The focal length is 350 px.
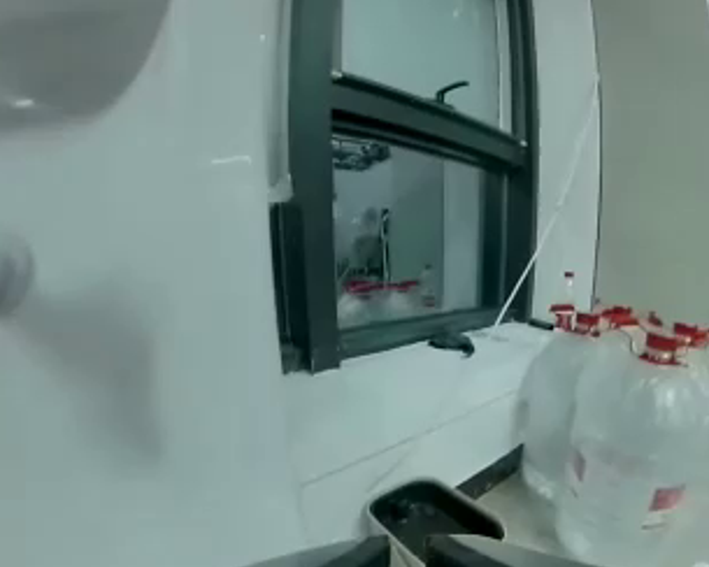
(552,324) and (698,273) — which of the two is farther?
(552,324)

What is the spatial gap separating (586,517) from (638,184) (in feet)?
3.327

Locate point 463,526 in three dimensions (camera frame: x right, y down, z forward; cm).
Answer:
(20.2, 45.5, 53.7)

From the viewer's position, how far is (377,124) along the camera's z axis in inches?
36.73

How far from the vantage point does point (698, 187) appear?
776mm

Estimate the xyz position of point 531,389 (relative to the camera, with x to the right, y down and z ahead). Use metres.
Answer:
(0.463, 0.265, 0.817)

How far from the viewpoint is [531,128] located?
122.9cm

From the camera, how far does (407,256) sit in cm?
131.7

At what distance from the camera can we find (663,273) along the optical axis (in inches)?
34.09

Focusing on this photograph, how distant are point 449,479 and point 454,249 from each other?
947mm

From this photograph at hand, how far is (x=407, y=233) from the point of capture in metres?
1.293

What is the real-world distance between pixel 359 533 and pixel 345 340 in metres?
0.479

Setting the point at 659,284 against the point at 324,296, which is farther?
the point at 659,284

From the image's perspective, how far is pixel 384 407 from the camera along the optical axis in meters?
0.638

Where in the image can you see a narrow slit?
(410, 551)

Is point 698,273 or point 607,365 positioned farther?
point 698,273

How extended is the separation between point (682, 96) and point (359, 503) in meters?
1.438

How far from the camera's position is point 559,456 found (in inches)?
26.86
